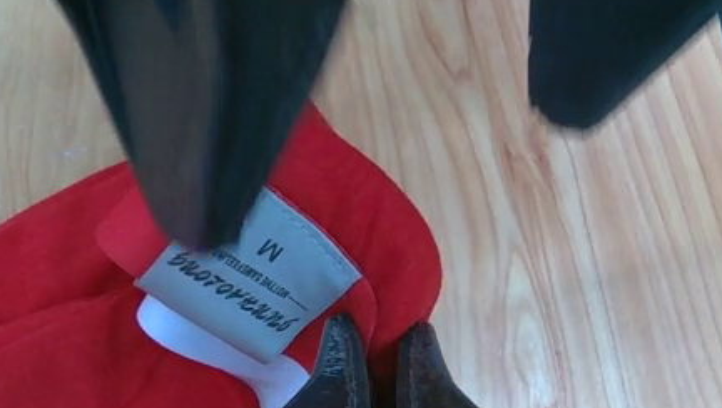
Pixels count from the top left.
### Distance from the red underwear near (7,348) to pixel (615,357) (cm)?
14.6 cm.

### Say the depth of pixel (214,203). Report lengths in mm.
74 mm.

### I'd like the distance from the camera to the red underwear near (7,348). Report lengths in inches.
6.1 in.

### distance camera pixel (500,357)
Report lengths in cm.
18.4 cm.

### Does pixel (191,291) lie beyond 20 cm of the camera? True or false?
False.

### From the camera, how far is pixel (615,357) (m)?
0.185 m.

